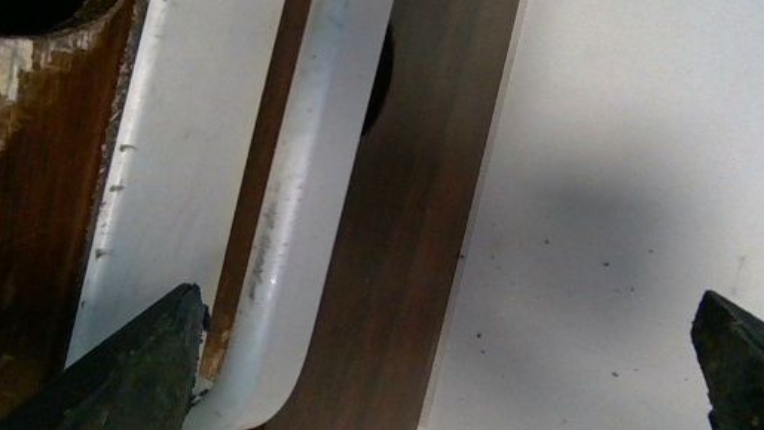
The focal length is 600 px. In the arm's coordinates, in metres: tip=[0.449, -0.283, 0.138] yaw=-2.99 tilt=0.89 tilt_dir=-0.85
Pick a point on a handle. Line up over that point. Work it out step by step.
Handle: at (283, 176)
Where the gripper would land: (619, 312)
Gap right in the image ≈ -0.014 m
Gap up in the image ≈ 0.018 m
Image right, in the arm's axes = (cos(yaw), sin(yaw)) = (cos(-2.99), sin(-2.99)) = (-0.989, -0.151)
Image up, in the arm's axes = (-sin(yaw), cos(yaw)) = (0.151, -0.989)
Move = gap right × image right + gap up × image up = -0.014 × (-0.989, -0.151) + 0.018 × (0.151, -0.989) = (0.017, -0.016) m
New position = tip + move = (0.449, -0.283) + (0.017, -0.016) = (0.466, -0.299) m
Distance to move = √(0.017² + (-0.016)²) = 0.023 m
Lined up already (within 0.02 m)? 0.023 ≥ 0.02, so no
